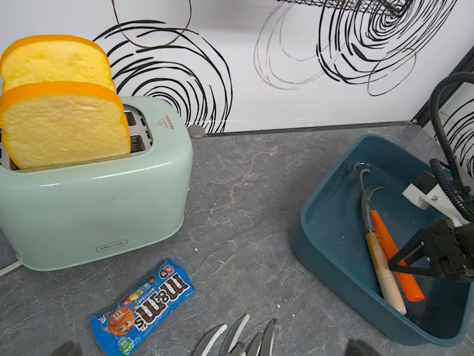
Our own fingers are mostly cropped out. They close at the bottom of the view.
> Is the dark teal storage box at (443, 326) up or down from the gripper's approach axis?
down
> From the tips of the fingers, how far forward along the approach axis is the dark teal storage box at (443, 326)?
approx. 20.3 centimeters
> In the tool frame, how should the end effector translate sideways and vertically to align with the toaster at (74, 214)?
14.4 centimeters to the left, 6.9 centimeters down
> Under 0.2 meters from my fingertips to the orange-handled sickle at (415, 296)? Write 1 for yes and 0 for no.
0
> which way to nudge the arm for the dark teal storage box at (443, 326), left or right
right
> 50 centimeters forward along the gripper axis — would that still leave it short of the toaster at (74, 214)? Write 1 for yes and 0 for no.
0
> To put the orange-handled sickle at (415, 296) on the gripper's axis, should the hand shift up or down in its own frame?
down
